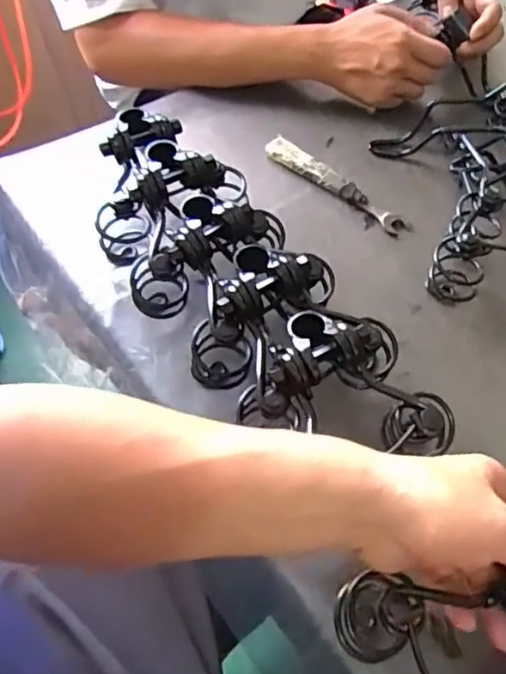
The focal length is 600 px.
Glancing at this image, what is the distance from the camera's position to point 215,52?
24.99 inches

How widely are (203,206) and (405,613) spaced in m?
0.306

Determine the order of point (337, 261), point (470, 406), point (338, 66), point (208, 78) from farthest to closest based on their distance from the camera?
point (208, 78) > point (338, 66) > point (337, 261) > point (470, 406)

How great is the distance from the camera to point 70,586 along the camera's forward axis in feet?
1.716

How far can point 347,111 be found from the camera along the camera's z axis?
640 mm

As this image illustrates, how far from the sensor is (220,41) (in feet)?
2.048

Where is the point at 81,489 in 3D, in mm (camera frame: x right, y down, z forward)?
(-77, 69, 303)

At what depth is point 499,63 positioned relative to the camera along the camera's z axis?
0.671m

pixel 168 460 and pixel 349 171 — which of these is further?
pixel 349 171

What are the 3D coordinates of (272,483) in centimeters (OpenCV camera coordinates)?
(1.1, 7.1, 30.8)

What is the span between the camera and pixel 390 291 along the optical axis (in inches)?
20.08

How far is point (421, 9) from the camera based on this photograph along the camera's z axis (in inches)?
26.25

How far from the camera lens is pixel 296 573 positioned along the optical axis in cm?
41.6

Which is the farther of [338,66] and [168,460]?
[338,66]

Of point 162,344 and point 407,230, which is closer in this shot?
point 162,344

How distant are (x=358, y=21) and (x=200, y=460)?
496mm

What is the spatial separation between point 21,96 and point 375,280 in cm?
113.7

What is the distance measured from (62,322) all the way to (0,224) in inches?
4.36

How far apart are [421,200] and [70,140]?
1.189 feet

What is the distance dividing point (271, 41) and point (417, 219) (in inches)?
9.75

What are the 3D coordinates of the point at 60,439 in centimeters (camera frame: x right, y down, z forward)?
(-8.8, 4.6, 30.5)

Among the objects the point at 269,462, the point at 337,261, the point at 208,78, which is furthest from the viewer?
the point at 208,78

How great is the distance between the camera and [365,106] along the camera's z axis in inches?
24.98
